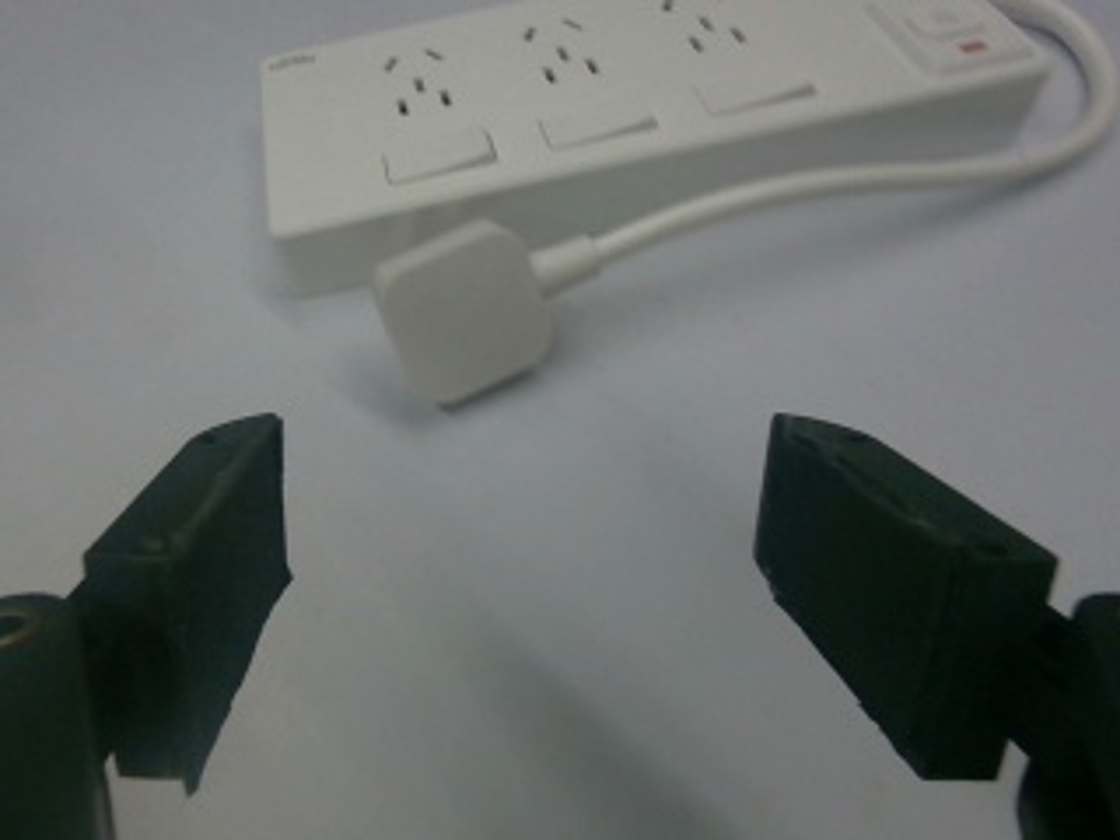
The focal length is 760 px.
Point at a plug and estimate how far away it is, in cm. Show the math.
Pixel: (456, 288)
Opposite edges: (433, 238), (498, 382)
Size in pixels = √((498 − 433)² + (382 − 238)²) = 158 px
Physical size ≈ 3.7 cm
Depth = focal length × physical size ÷ size in pixels = 760 × 3.7 ÷ 158 = 17.8 cm
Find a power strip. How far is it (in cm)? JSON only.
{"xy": [544, 113], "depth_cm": 21.2}
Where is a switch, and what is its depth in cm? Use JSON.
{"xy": [446, 152], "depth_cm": 20.7}
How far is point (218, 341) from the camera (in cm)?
21.3
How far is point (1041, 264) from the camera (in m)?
0.19
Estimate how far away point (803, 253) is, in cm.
20.4
